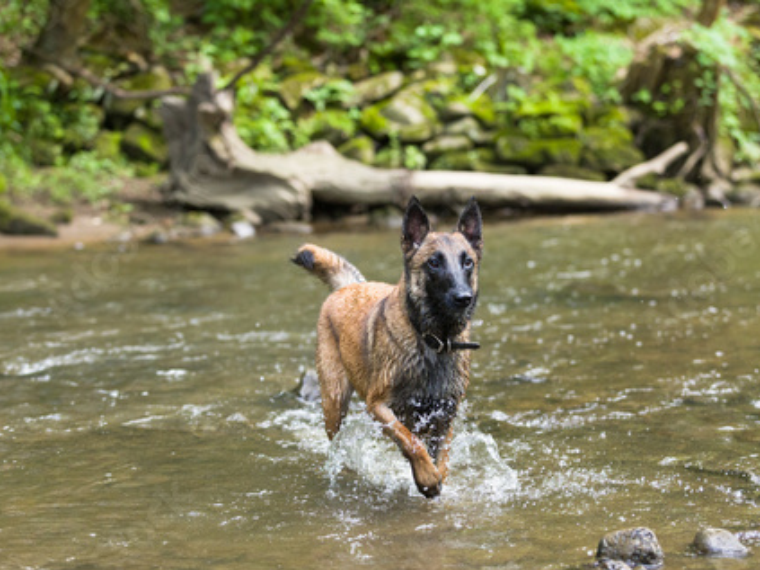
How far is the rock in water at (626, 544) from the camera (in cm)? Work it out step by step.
Edges: (596, 549), (664, 555)
Actual span ~ 30.3 cm
Apparent span = sqrt((664 - 596)**2 + (555 - 549)**2) = 68 px
Focal length ~ 940 px
Distance = focal length * actual span / apparent span = 940 * 30.3 / 68 = 418.9 cm
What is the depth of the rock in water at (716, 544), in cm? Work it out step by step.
Edges: (691, 543), (748, 550)
Actual span ~ 26.4 cm
Apparent span = sqrt((748 - 691)**2 + (550 - 543)**2) = 57 px
Distance = focal length * actual span / apparent span = 940 * 26.4 / 57 = 435.4 cm
